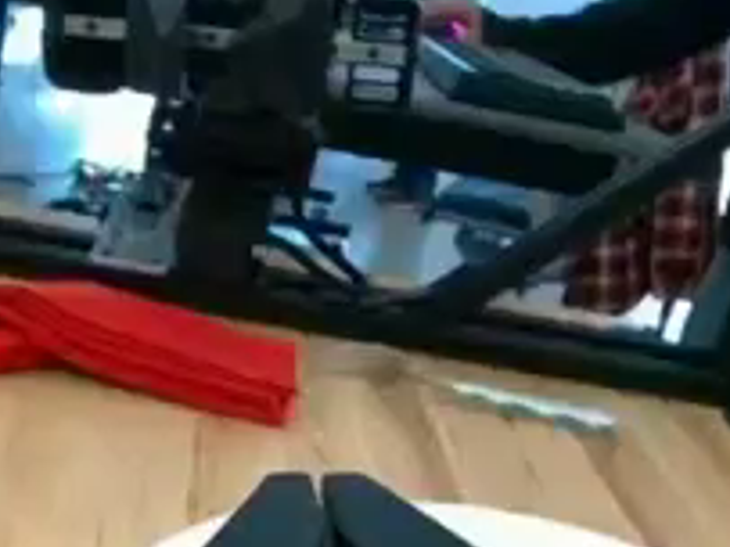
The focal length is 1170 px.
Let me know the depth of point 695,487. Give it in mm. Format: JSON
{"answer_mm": 663}

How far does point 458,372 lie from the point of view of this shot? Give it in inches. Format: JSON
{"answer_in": 29.9}

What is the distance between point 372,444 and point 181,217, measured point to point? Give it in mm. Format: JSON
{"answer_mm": 227}

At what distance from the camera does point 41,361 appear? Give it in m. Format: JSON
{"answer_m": 0.609}

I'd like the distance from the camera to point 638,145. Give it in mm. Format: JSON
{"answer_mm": 1092}

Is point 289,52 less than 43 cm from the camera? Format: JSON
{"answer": false}

